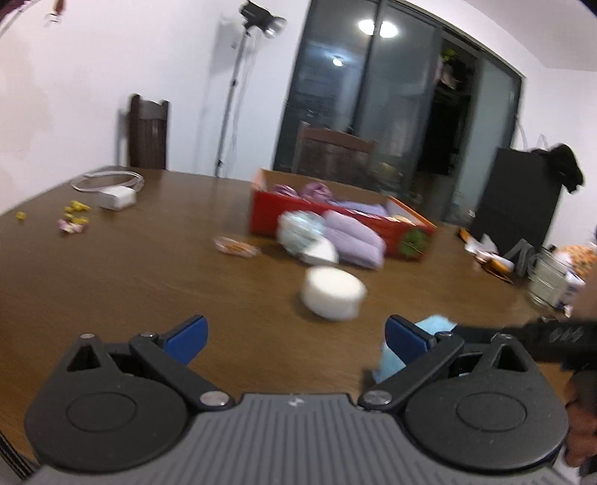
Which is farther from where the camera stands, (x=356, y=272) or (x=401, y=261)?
(x=401, y=261)

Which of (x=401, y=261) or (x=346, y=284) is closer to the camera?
(x=346, y=284)

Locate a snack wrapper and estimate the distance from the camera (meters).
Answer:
[235, 246], 0.364 meters

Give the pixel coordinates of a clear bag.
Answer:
(300, 230)

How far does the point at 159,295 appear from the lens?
9.88 inches

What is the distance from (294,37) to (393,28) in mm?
881

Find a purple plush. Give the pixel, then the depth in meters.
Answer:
[355,239], 0.401 meters

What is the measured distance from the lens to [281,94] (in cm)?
180.3

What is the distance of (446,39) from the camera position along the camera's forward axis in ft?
5.83

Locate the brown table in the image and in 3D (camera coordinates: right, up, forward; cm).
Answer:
(149, 284), at (-15.4, -3.6, 26.2)

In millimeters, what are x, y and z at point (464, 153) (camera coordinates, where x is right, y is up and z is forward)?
(1587, 910, 2186)

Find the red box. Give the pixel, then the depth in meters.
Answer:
(265, 216), 0.419 meters

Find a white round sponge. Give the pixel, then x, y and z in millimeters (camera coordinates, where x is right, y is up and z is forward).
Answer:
(333,299), at (36, -49, 270)

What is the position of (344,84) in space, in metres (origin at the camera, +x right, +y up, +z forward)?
(0.379, 1.316, 1.918)

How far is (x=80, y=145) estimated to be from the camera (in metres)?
0.53

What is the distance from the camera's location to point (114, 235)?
0.33 meters

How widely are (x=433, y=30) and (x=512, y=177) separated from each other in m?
2.14

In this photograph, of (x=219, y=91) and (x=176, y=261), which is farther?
(x=219, y=91)

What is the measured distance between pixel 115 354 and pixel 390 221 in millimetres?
431

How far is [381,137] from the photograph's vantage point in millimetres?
2133

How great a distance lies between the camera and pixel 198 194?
1.901 ft

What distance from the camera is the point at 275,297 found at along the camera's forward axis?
29.6 cm

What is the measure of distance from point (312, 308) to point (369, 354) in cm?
7.6
